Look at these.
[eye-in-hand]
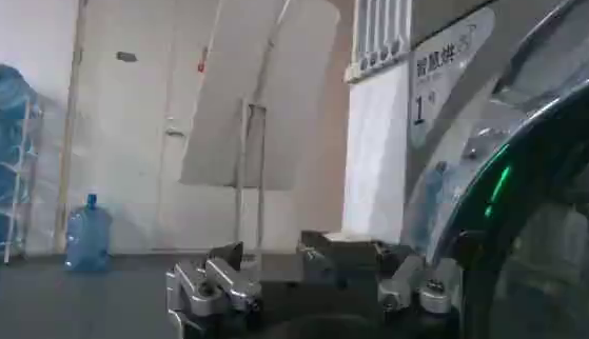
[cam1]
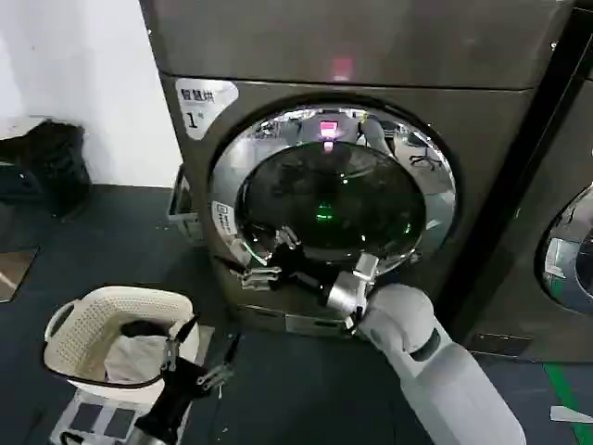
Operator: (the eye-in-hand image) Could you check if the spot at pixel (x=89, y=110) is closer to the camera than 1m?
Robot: Nope
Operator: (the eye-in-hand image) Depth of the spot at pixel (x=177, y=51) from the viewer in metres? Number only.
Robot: 3.5
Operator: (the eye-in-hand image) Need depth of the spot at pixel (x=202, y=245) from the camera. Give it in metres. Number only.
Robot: 3.4
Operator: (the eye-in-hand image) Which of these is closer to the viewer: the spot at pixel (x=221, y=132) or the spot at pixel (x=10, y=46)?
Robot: spot at pixel (x=221, y=132)
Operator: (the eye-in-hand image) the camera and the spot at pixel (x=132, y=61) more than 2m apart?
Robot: Yep
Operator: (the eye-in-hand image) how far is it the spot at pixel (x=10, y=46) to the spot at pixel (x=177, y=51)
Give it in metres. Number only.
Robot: 1.4
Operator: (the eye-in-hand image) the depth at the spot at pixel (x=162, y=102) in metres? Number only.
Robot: 3.4
